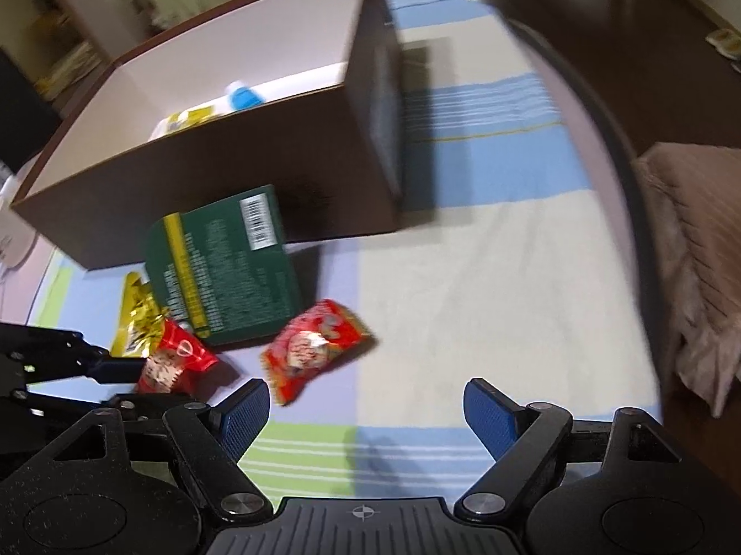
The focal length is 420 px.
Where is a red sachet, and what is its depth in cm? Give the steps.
Position in the image: (328, 328)
Edge pixels: (287, 323), (324, 368)
Apparent size = sqrt((324 - 287)^2 + (368 - 323)^2) = 58 px
Actual size: about 3.7 cm
Distance = focal length * actual size / apparent size = 420 * 3.7 / 58 = 26.8 cm
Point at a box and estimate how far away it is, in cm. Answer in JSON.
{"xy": [313, 40], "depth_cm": 41.1}
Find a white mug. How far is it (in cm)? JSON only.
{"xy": [3, 236], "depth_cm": 45.5}
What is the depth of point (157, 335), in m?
0.292
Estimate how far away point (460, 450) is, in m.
0.214
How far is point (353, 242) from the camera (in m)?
0.309
